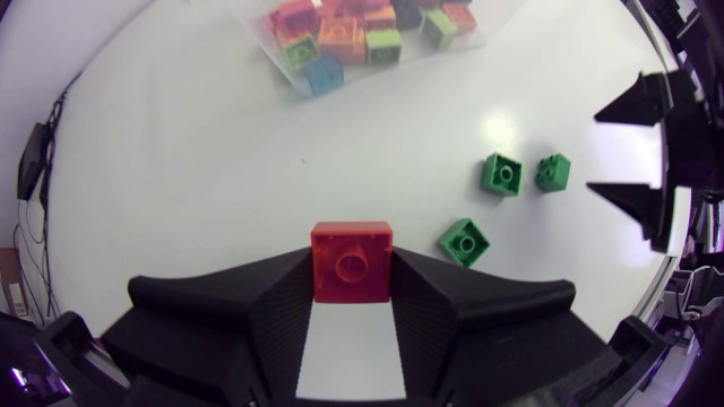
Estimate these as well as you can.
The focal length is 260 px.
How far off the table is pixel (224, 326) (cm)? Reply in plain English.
Its height is 17.9 centimetres.
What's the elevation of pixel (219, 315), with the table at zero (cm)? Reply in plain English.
Its height is 18.0 centimetres.
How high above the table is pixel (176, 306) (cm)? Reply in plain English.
It's 18.1 centimetres up.
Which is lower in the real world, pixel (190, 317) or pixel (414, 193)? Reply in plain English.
It's pixel (414, 193).
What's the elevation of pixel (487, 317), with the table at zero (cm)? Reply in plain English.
It's 17.9 centimetres up.
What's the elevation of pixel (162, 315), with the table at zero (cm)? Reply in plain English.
It's 17.9 centimetres up.
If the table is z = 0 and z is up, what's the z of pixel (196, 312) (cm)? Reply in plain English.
Its height is 18.0 centimetres.
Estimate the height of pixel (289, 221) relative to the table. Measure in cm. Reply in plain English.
Its height is 0.0 centimetres.
